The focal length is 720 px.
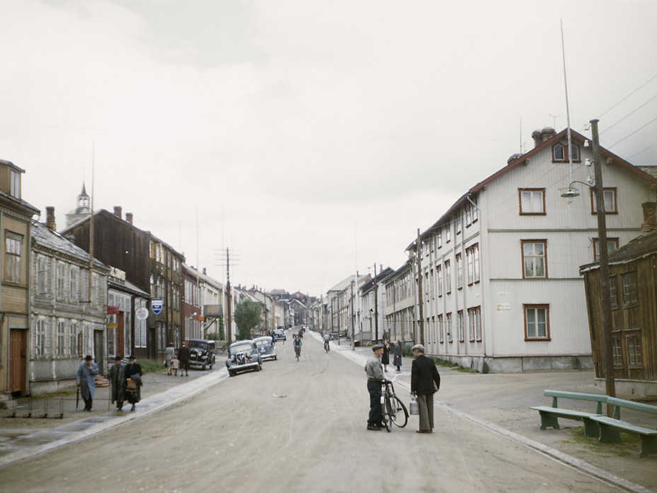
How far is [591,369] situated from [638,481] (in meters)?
28.8

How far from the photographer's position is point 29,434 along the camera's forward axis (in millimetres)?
15673

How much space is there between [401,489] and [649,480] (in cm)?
358

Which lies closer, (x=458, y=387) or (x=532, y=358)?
(x=458, y=387)

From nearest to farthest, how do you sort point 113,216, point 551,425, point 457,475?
point 457,475 → point 551,425 → point 113,216

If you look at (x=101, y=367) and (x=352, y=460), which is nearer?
(x=352, y=460)

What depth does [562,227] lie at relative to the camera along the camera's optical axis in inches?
1495

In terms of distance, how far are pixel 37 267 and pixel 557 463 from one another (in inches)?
940

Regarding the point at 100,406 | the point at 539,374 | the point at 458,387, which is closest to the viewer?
the point at 100,406

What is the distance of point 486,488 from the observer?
899cm

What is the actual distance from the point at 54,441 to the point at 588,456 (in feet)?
33.0

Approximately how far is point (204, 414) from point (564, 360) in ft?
77.0

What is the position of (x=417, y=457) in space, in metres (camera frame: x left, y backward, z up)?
(-1.40, -11.42, -3.33)

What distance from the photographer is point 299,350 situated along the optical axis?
5639 cm

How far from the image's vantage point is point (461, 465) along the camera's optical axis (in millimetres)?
10696

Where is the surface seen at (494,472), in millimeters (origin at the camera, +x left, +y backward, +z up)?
(-2345, -10207, -3185)

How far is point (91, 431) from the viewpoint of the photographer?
16237 mm

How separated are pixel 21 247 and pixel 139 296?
23.7 metres

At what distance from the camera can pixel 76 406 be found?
22607 mm

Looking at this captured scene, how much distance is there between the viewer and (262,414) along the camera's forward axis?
18.5m

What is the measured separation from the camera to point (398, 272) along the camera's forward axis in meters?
70.9

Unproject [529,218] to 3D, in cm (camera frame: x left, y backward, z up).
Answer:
(-1053, -3796, 146)
